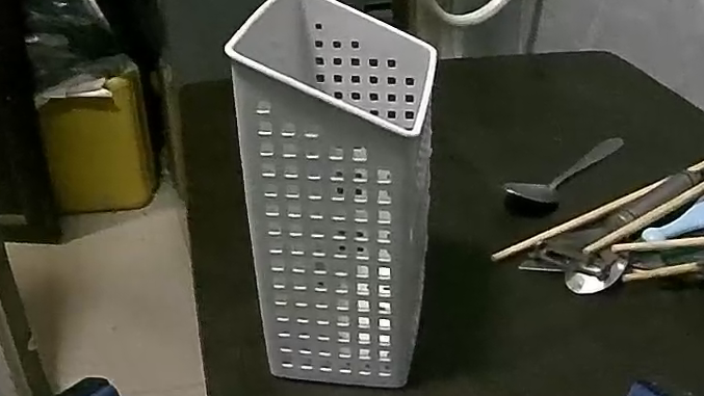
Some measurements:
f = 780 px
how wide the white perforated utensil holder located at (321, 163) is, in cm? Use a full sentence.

From the image, the width of the white perforated utensil holder located at (321, 163) is estimated at 8.2 centimeters.

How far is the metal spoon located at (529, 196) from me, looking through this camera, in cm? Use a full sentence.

From where the picture was taken, the metal spoon located at (529, 196) is about 56.2 centimeters away.

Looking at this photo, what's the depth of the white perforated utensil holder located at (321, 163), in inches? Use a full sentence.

The white perforated utensil holder located at (321, 163) sits 13.1 inches from the camera.

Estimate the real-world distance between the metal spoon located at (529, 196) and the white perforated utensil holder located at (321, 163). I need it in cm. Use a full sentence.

The Euclidean distance from the metal spoon located at (529, 196) to the white perforated utensil holder located at (321, 163) measures 26.6 centimeters.

